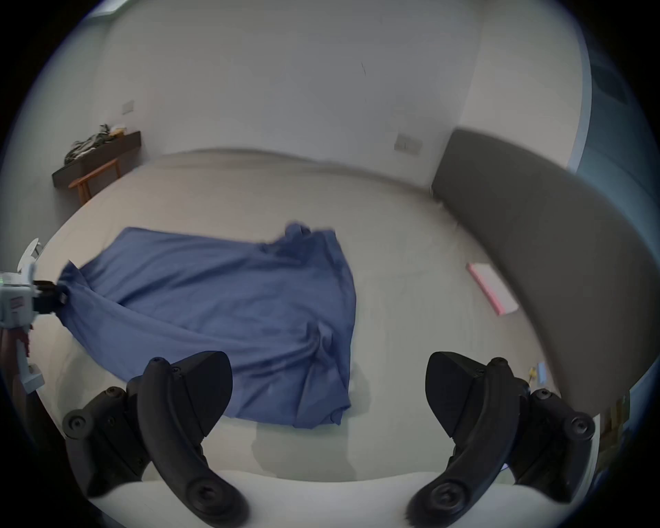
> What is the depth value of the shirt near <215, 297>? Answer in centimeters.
30.0 centimeters
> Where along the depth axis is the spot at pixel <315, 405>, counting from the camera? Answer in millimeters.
207 millimeters
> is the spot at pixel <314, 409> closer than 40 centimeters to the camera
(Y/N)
Y
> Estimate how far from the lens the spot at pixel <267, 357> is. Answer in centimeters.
24.6 centimeters
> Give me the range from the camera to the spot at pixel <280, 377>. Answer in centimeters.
23.2 centimeters
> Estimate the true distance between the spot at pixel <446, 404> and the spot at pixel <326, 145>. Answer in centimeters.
125.7 centimeters
